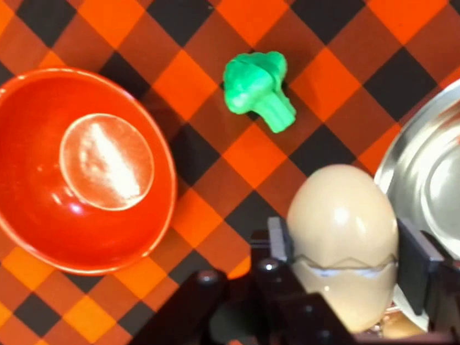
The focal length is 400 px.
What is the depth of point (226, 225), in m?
0.362
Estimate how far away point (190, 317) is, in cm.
10.1
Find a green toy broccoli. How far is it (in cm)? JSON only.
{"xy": [255, 70], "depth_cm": 27.0}
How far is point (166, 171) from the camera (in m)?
0.313
